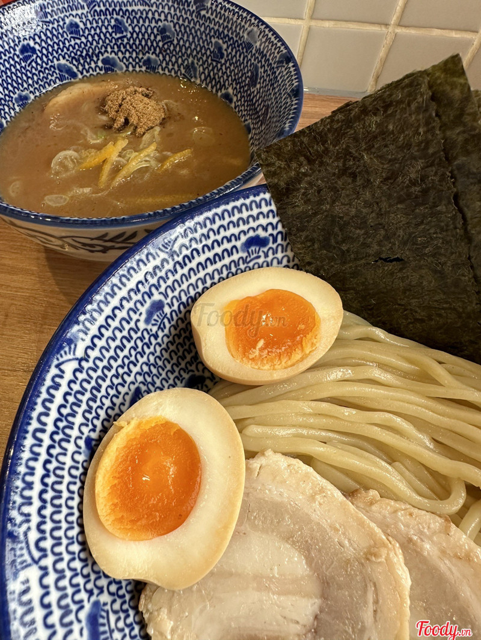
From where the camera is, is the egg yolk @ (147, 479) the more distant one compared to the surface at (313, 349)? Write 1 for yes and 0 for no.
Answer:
0
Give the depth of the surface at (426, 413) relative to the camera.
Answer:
The scene depth at the surface at (426, 413) is 0.194 m.
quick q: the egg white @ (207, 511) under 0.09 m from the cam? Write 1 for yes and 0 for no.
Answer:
0
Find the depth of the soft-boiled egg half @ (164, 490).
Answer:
The soft-boiled egg half @ (164, 490) sits 0.160 m from the camera.
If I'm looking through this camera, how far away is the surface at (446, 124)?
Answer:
The surface at (446, 124) lies at roughly 0.171 m from the camera.
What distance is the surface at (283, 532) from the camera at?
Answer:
The camera sees the surface at (283, 532) at a depth of 0.169 m.
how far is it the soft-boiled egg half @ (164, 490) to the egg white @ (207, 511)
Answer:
Straight-line distance, the soft-boiled egg half @ (164, 490) to the egg white @ (207, 511): 0.013 m.
